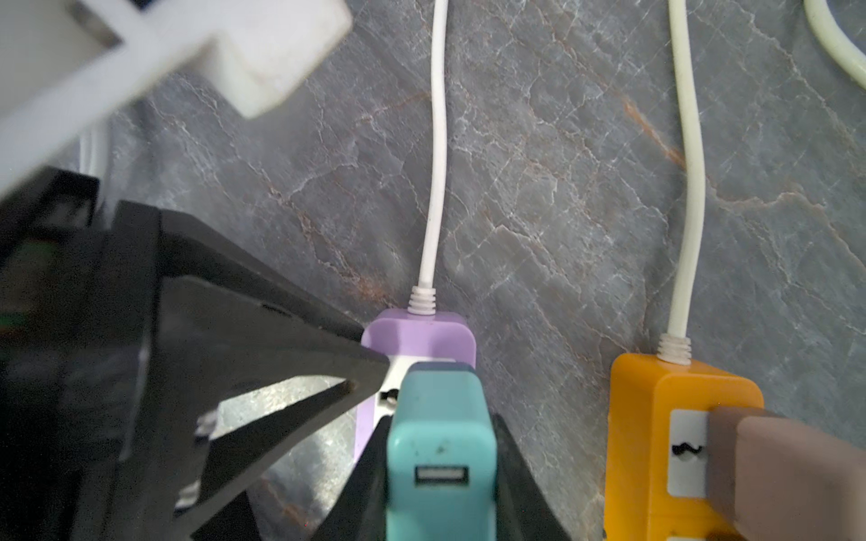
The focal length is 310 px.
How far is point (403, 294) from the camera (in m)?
0.160
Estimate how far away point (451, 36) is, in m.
0.167
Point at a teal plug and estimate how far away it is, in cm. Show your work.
Position in the image: (440, 438)
Edge pixels: (387, 451), (496, 452)
Apparent size = sqrt((496 - 387)^2 + (452 - 451)^2) = 109 px
Real size ≈ 2.6 cm
Distance = focal length * real size / apparent size = 310 * 2.6 / 109 = 7.4 cm
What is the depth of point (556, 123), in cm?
16.6
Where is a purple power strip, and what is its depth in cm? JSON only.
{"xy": [437, 336], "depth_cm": 12.9}
